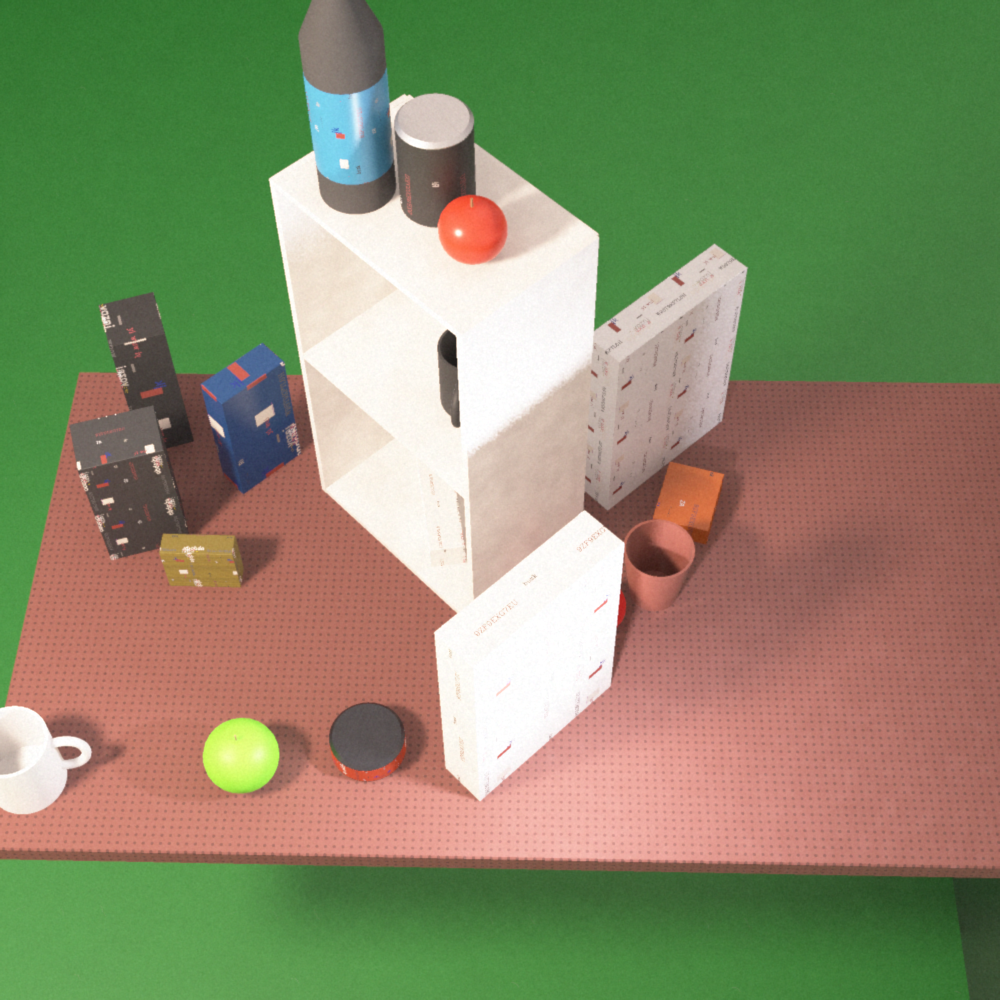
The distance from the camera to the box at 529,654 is 1.64 m.
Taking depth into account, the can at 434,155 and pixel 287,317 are 1.77 m apart.
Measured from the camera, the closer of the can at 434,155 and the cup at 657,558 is the can.
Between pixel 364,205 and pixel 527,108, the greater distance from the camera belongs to pixel 527,108.
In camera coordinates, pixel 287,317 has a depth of 3.23 m.
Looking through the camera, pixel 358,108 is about 1.48 m away.
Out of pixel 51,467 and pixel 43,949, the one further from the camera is pixel 51,467.
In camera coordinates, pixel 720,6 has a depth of 3.76 m.
